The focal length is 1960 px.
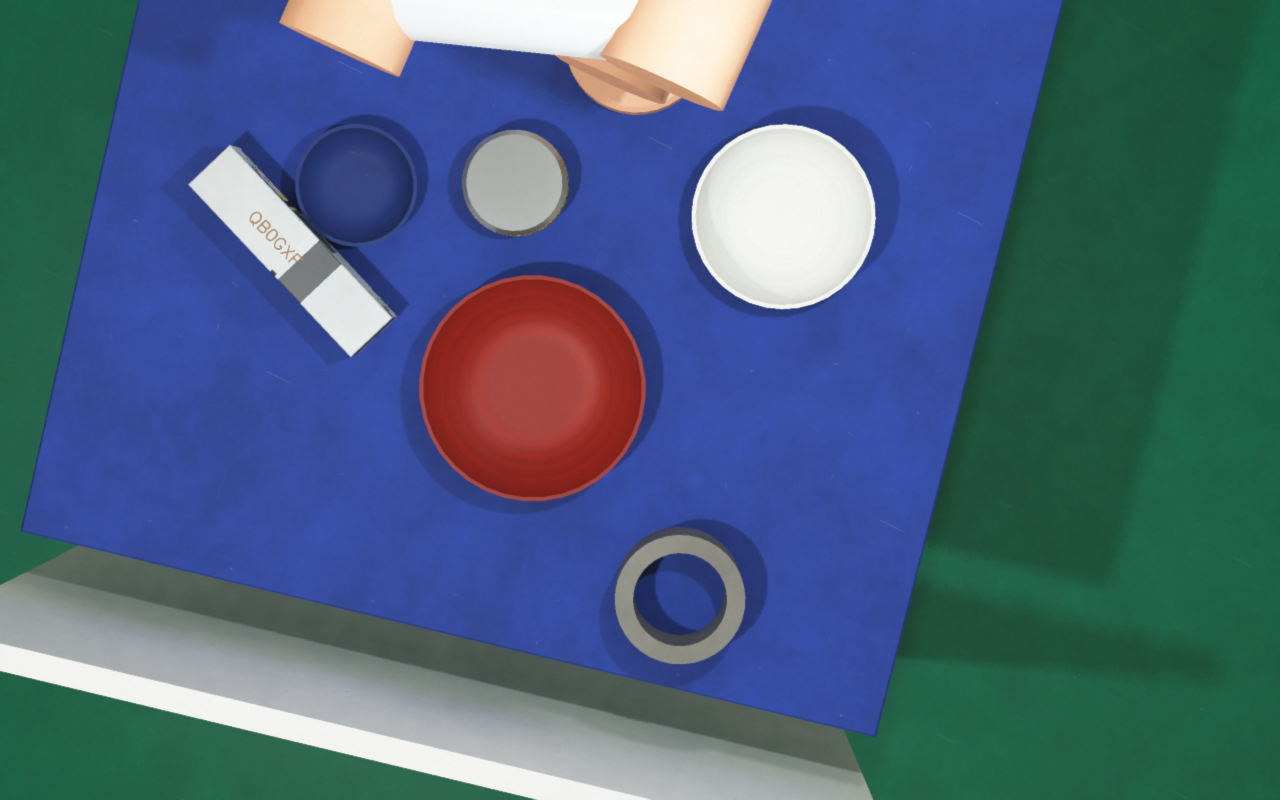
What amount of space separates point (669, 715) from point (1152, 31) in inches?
42.26

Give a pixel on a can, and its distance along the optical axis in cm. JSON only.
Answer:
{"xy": [515, 183], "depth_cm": 157.1}

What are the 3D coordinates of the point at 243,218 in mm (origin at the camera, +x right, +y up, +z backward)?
(-317, 145, -1569)

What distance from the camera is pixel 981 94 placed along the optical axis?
1600 mm

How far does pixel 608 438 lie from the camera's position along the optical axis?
1.60 m

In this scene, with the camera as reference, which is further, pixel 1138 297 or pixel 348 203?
pixel 1138 297

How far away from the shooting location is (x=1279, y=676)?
2.37 m

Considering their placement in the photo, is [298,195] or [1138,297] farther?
[1138,297]

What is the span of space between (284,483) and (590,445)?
0.26 meters

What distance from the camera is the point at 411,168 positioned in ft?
5.18

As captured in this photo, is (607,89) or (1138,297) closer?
(607,89)

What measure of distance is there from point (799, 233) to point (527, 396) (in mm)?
260

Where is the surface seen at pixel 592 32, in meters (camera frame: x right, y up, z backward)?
(-0.031, 0.238, -1.270)

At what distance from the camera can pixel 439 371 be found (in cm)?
159.4

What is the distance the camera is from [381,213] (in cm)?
160.3

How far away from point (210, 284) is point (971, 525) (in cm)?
108.5

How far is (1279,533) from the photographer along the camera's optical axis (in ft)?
7.73

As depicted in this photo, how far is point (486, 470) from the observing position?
1599mm
